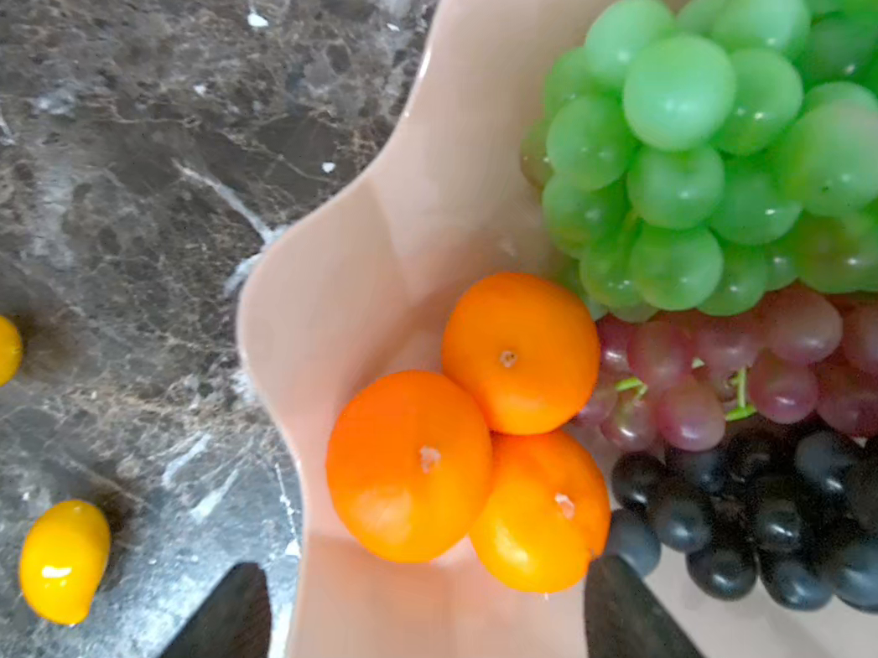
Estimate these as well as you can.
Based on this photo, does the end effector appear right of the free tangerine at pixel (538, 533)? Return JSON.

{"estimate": false}

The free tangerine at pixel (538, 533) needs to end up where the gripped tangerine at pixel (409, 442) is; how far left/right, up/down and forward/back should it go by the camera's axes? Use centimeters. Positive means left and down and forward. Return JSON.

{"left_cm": 3.4, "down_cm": -2.7, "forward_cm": -1.6}

